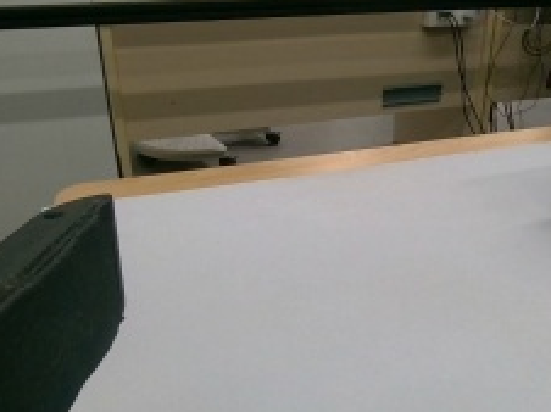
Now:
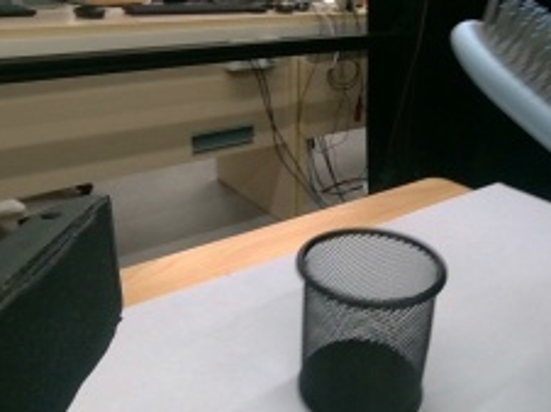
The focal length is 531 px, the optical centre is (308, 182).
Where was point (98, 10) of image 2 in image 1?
out of view
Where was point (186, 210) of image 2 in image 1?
hidden
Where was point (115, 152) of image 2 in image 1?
[315, 98]
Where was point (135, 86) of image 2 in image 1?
[339, 37]
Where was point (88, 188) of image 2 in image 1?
[277, 139]
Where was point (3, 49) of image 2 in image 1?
out of view
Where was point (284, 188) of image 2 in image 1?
hidden
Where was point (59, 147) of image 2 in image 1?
[269, 89]
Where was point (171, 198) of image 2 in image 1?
hidden
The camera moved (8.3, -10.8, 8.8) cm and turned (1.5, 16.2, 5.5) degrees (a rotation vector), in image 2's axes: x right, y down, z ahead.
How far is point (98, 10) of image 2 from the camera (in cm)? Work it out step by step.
In image 1: out of view, so can't triangulate
Depth: about 144.0 cm
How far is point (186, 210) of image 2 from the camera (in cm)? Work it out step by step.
In image 1: hidden, so can't triangulate
Depth: about 200.8 cm
